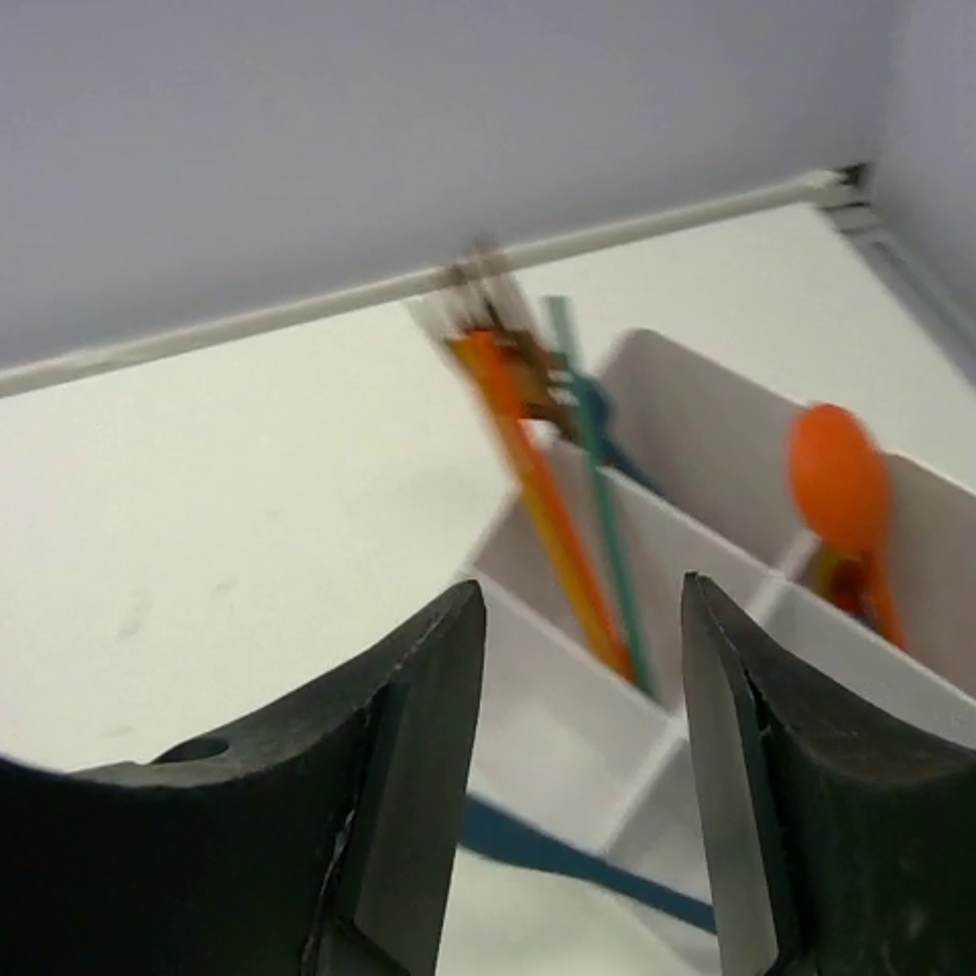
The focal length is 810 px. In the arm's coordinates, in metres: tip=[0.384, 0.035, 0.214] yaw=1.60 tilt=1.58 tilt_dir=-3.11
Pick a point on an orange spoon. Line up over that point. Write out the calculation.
Orange spoon: at (834, 458)
Where the gripper would land: (620, 816)
Offset right in the picture: about 0.065 m
Offset up in the picture: about 0.069 m
Picture right, in the arm's axes = (cos(yaw), sin(yaw)) = (cos(1.60), sin(1.60)) = (-0.029, 1.000)
Picture up, in the arm's axes = (-sin(yaw), cos(yaw)) = (-1.000, -0.029)
Move = offset right * picture right + offset up * picture up = 0.065 * (-0.029, 1.000) + 0.069 * (-1.000, -0.029) = (-0.071, 0.063) m
New position = tip + move = (0.384, 0.035) + (-0.071, 0.063) = (0.313, 0.098) m
Length of the move = sqrt((-0.071)^2 + 0.063^2) = 0.095 m
Already lined up (within 0.02 m)? 0.095 >= 0.02, so no
